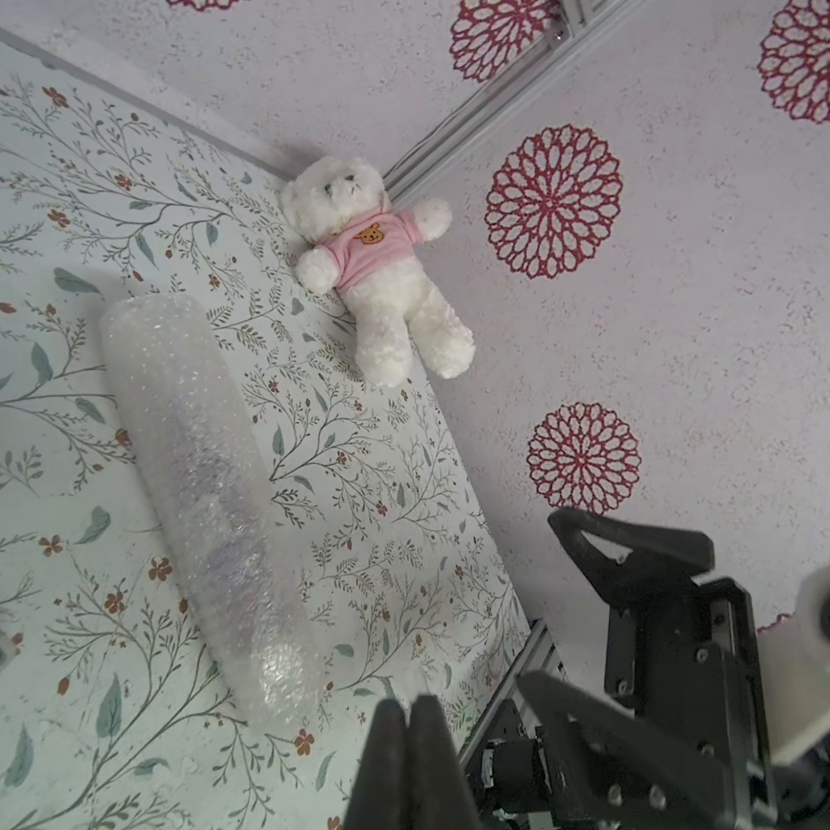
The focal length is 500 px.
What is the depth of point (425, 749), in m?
0.078
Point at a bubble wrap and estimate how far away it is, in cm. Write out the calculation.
Location: (208, 494)
Opposite edges: (142, 296), (294, 731)
Apparent size = √((294 - 142)² + (731 - 296)²) = 461 px
Physical size ≈ 29.8 cm
Distance = focal length · physical size / apparent size = 500 · 29.8 / 461 = 32.3 cm
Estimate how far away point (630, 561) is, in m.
0.237
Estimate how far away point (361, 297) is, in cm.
64.5
